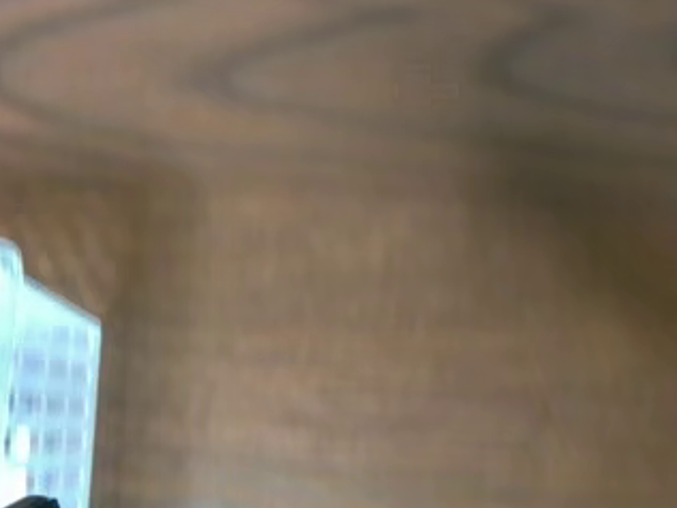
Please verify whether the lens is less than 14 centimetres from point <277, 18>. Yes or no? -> No.
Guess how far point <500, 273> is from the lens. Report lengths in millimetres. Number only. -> 298
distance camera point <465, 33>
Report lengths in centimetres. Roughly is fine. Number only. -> 33
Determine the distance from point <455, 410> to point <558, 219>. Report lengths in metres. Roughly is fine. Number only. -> 0.10
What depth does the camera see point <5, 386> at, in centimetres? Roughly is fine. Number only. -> 22
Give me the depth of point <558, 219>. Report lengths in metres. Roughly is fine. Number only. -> 0.30
